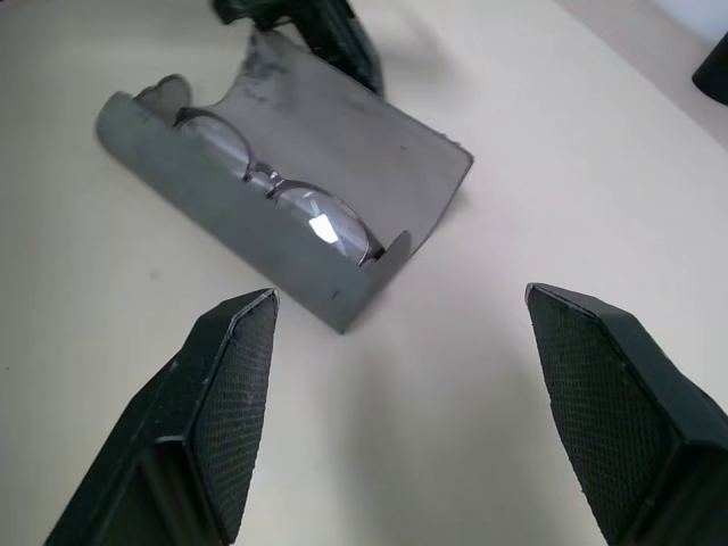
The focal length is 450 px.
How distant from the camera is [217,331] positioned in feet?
0.241

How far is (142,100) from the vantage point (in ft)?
0.716

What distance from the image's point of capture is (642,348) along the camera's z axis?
0.068 m

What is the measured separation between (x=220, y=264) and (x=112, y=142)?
8.4 cm

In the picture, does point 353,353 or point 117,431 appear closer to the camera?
point 117,431

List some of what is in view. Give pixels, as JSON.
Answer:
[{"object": "glasses", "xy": [299, 203]}]

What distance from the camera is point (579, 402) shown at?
7.8 cm

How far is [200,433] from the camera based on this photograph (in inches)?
2.36

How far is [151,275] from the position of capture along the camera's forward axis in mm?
196

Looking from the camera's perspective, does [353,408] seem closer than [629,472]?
No

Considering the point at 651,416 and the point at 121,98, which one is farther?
the point at 121,98

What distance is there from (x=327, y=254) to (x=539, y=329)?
0.112m

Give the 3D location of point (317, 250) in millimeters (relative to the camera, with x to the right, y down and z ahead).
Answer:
(-17, -9, 196)

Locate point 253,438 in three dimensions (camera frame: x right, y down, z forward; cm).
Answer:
(-1.9, 3.0, 8.2)

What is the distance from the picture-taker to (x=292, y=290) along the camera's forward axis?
7.83 inches

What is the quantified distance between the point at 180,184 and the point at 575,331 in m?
0.187

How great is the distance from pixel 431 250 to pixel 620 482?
0.171 meters

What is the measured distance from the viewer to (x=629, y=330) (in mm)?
72
